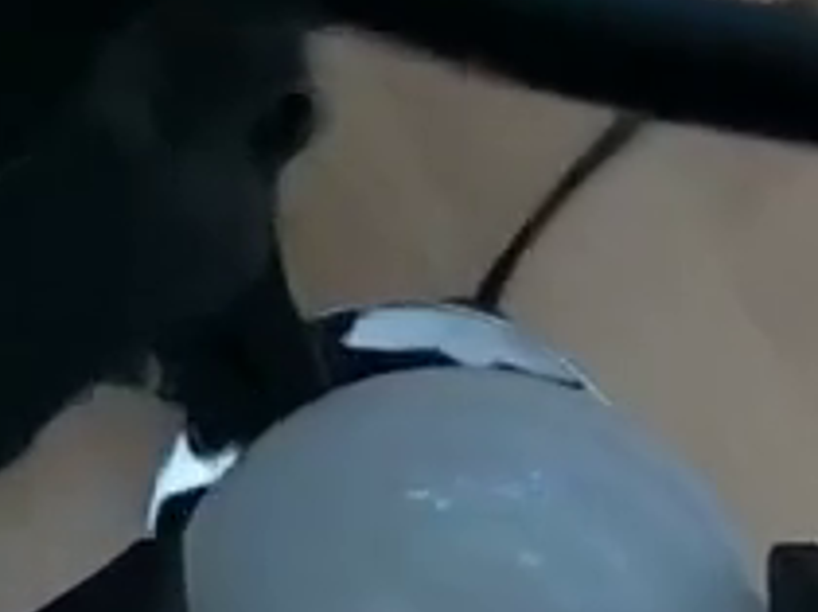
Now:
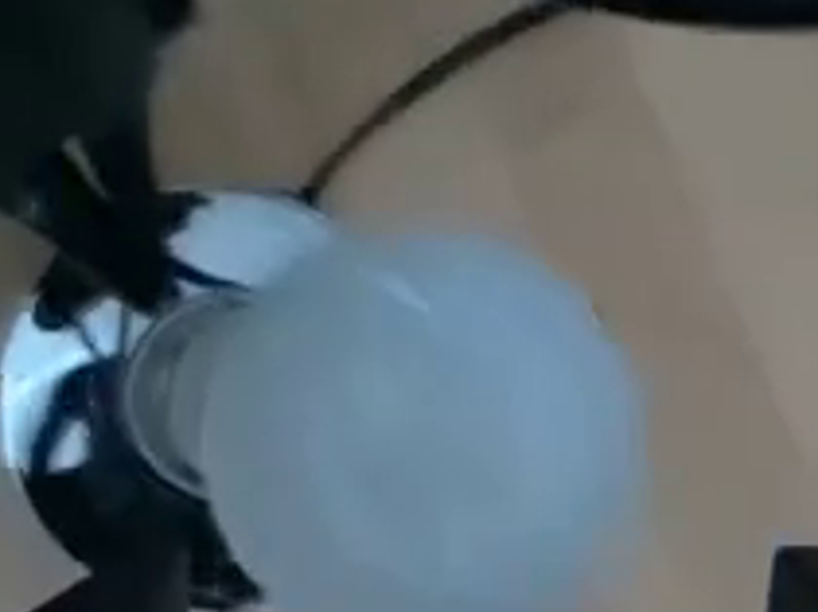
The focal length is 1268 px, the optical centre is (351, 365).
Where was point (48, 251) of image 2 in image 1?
[179, 415]
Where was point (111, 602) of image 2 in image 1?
on the gripper
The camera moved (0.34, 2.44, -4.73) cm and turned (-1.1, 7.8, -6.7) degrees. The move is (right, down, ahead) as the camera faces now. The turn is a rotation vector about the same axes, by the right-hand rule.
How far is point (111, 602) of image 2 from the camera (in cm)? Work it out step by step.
In image 1: it moves with the camera, so can't triangulate
Depth ≈ 9.2 cm
